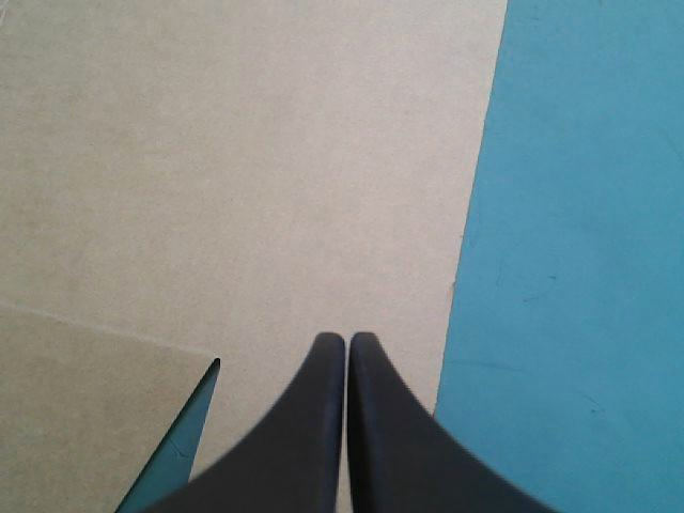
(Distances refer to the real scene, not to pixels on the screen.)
As the crow flies, point x=117, y=351 to point x=355, y=196 is 13.6cm.
Point x=355, y=196 appears at a camera distance of 27.5cm.
Seen from the camera, point x=576, y=235 lies at a depth of 27.4cm.
Point x=602, y=497 sits 23.5cm from the camera.
The estimated distance from point x=329, y=222 to point x=572, y=42 is 18.1cm.
The direct distance between point x=576, y=235 and point x=307, y=494 works out to 24.8cm.
The camera sees point x=329, y=222 at a depth of 27.0cm.
Point x=572, y=42 is at a depth of 31.1cm.
